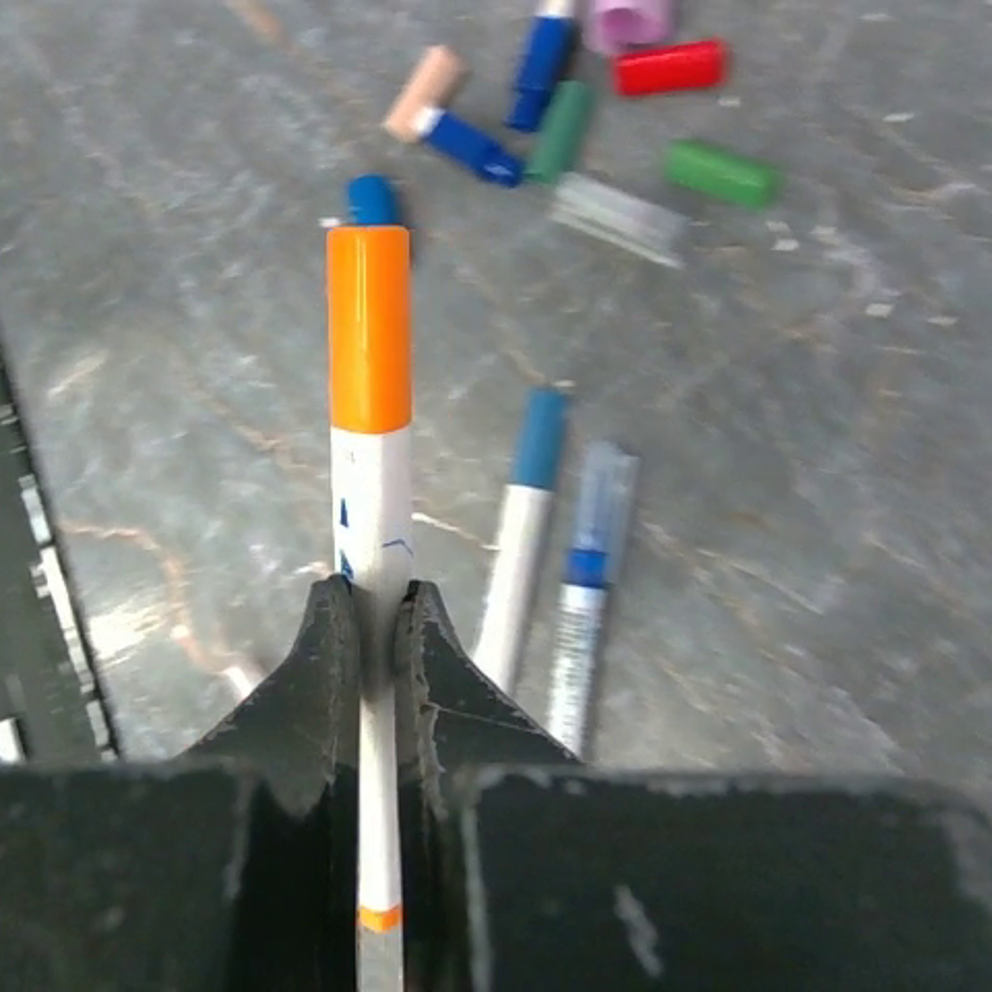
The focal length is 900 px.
object width the orange cap @ x=364, y=249: 1.2 cm.
the orange cap @ x=364, y=249 longest dimension: 3.0 cm.
proximity winner the white pen @ x=608, y=474 vs the orange cap @ x=364, y=249: The orange cap.
